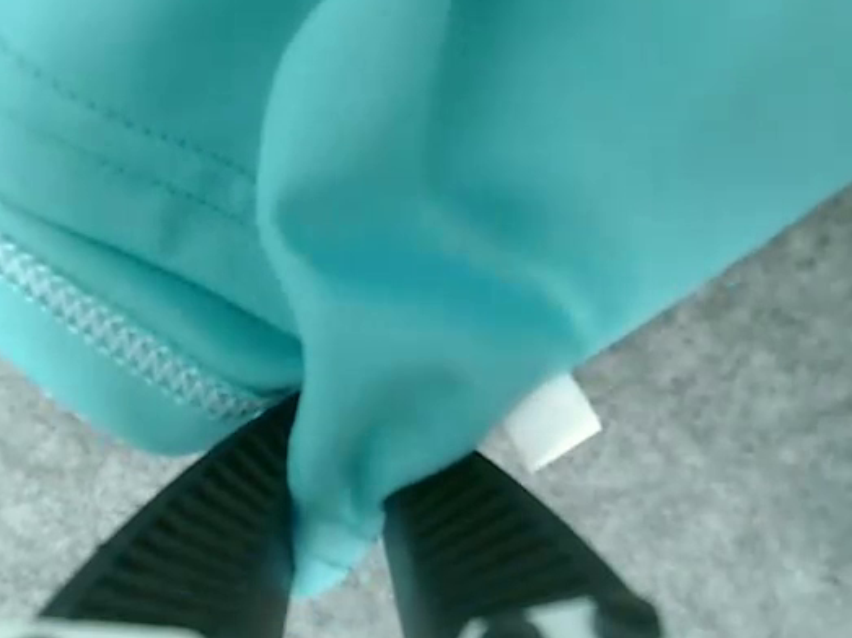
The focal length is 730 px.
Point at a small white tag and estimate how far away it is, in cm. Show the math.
Position in the image: (551, 422)
Edges: (513, 445), (587, 397)
Apparent size = sqrt((587 - 513)^2 + (445 - 397)^2) = 88 px
Real size: about 1.5 cm
Depth = focal length * real size / apparent size = 730 * 1.5 / 88 = 12.4 cm
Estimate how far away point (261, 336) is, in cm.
11.7
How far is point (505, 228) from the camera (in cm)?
11.1
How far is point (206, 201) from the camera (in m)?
0.112
